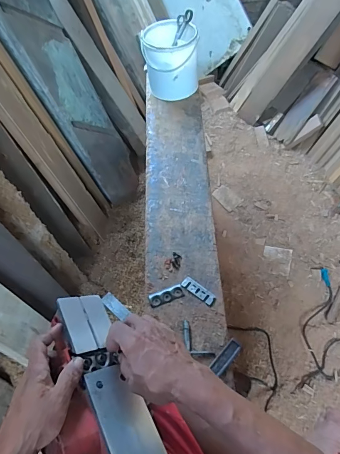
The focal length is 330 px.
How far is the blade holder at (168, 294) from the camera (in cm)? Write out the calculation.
Edges: (149, 302), (182, 290)
True span ≈ 8.1 cm
Apparent span = sqrt((182 - 149)^2 + (302 - 290)^2) = 35 px
Depth = focal length * true span / apparent span = 330 * 8.1 / 35 = 76.4 cm
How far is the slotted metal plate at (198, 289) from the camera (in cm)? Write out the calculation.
Edges: (183, 280), (214, 302)
True span ≈ 8.6 cm
Apparent span = sqrt((214 - 183)^2 + (302 - 280)^2) = 38 px
Depth = focal length * true span / apparent span = 330 * 8.6 / 38 = 74.7 cm
